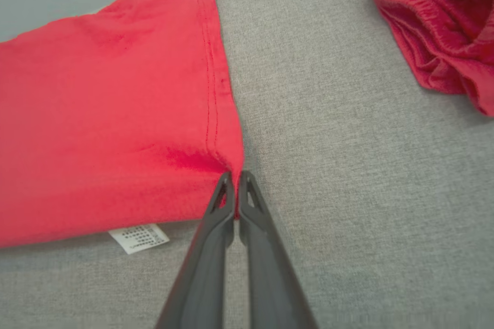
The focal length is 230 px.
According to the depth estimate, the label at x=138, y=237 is 15.5 cm from the camera.
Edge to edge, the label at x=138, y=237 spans 1.6 cm.
